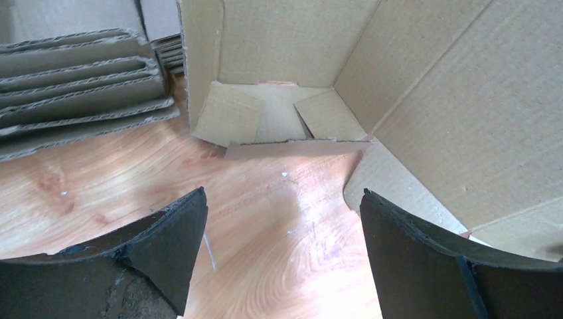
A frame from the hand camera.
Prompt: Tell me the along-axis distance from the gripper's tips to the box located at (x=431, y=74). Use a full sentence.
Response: Measured along the approach axis, the fingertips are short of the box located at (x=431, y=74) by 0.056 m.

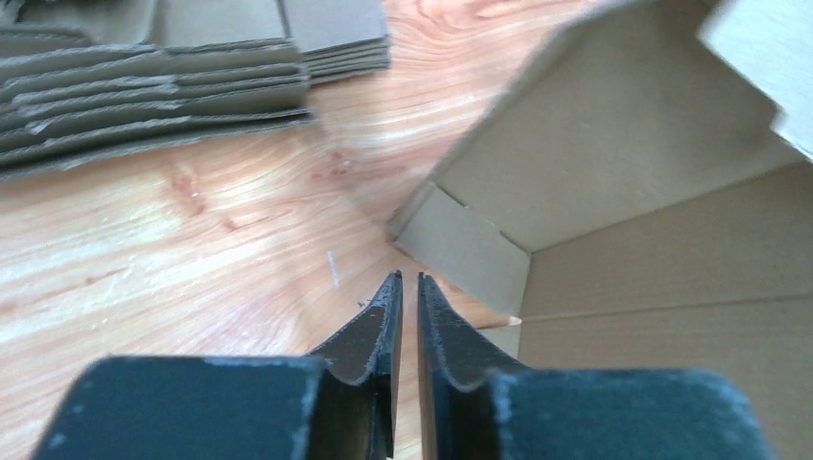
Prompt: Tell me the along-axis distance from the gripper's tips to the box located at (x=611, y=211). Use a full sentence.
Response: Measured along the approach axis, the fingertips are short of the box located at (x=611, y=211) by 0.070 m.

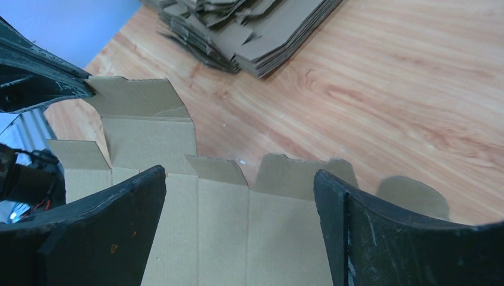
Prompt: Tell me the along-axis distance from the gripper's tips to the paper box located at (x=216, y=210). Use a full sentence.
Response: Measured along the approach axis, the fingertips are short of the paper box located at (x=216, y=210) by 0.026 m.

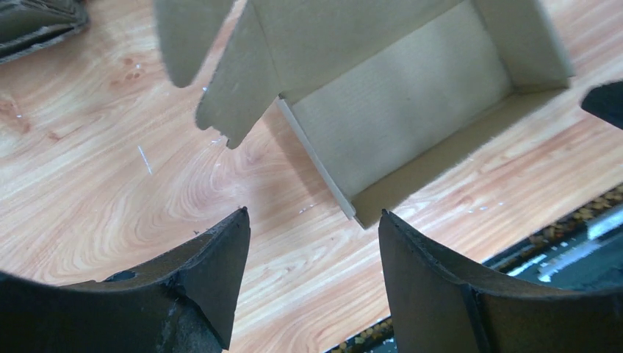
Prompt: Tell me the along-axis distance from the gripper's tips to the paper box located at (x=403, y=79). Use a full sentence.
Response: Measured along the approach axis, the fingertips are short of the paper box located at (x=403, y=79) by 0.142 m.

